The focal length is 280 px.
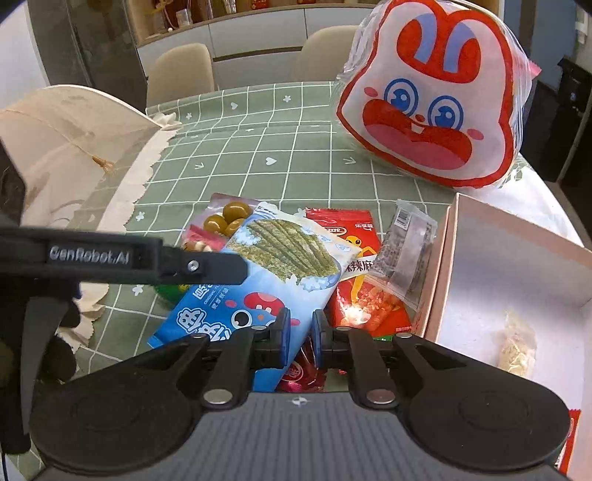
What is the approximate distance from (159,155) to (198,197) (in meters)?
0.160

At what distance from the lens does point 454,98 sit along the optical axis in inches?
7.93

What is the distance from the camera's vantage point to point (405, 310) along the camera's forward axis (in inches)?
7.46

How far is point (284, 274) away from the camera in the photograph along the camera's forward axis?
0.179m

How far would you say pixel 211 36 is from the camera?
2.943 ft

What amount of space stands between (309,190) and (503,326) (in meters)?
0.233

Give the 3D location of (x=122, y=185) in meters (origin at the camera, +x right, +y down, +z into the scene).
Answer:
(-0.253, -0.092, 0.326)

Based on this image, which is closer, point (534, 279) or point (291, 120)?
point (534, 279)

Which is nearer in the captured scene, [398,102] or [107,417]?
[107,417]

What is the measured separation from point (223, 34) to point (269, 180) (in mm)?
1079

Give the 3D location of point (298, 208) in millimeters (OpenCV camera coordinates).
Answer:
(-3, -42, 276)

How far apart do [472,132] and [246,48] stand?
1131mm

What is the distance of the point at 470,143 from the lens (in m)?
0.220

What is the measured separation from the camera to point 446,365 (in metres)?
0.069

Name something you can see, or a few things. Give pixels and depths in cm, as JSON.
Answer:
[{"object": "worktop", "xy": [259, 122], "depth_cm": 41.1}, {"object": "pink box", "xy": [518, 259], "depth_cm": 16.9}, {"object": "blue snack packet", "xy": [266, 274], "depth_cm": 18.0}]

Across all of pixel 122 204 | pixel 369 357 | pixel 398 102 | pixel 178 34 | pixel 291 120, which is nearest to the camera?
pixel 369 357

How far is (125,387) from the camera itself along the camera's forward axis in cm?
5.1

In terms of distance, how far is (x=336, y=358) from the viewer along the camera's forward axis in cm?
8.8
